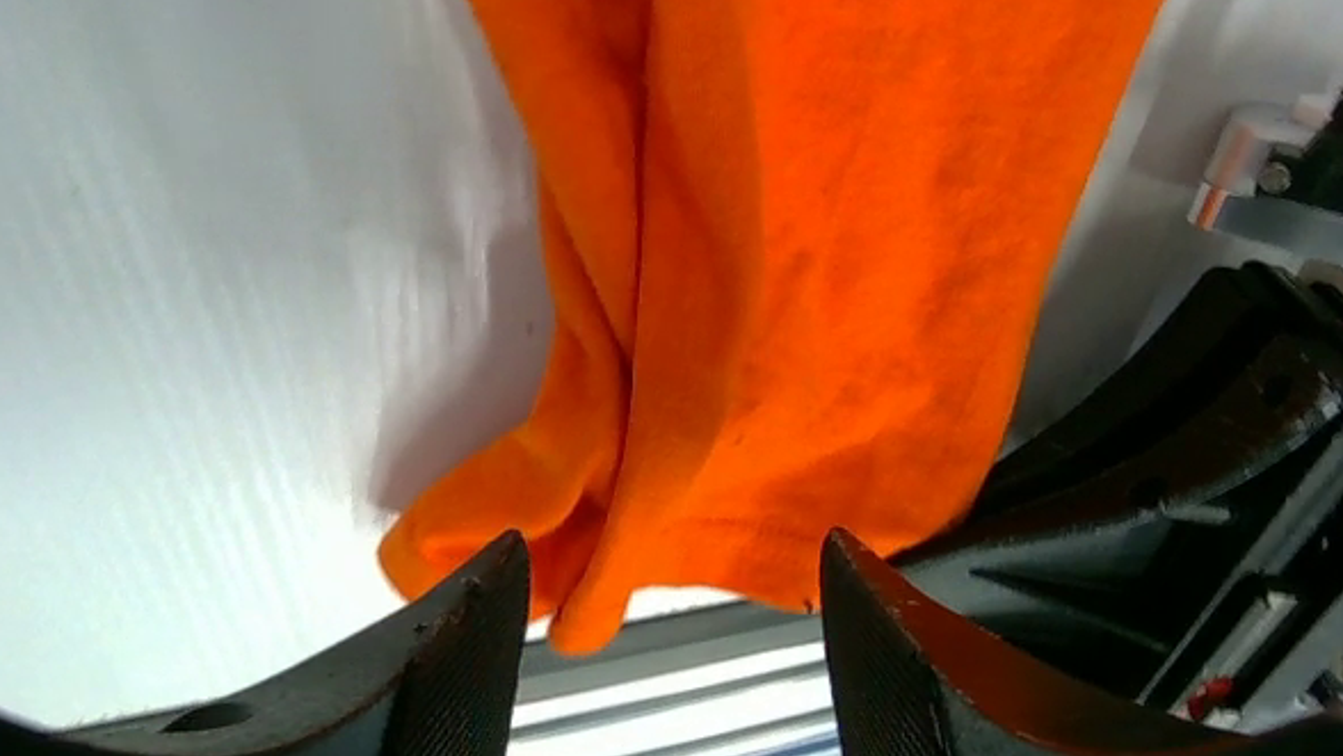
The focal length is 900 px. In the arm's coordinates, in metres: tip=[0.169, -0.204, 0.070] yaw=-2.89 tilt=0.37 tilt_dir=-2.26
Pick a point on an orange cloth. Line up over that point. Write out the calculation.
Orange cloth: at (818, 106)
Going straight down, the gripper lands at: (603, 397)
Gap right in the image ~ 0.045 m
Gap up in the image ~ 0.052 m
Image right, in the arm's axes = (cos(yaw), sin(yaw)) = (cos(-2.89), sin(-2.89)) = (-0.969, -0.249)
Image up, in the arm's axes = (-sin(yaw), cos(yaw)) = (0.249, -0.969)
Move = gap right * image right + gap up * image up = 0.045 * (-0.969, -0.249) + 0.052 * (0.249, -0.969) = (-0.031, -0.062) m
Goal = tip + move = (0.169, -0.204) + (-0.031, -0.062) = (0.138, -0.266) m
Length of the move = sqrt((-0.031)**2 + (-0.062)**2) = 0.069 m
Lined up before the move (within 0.02 m)? 0.069 >= 0.02, so no
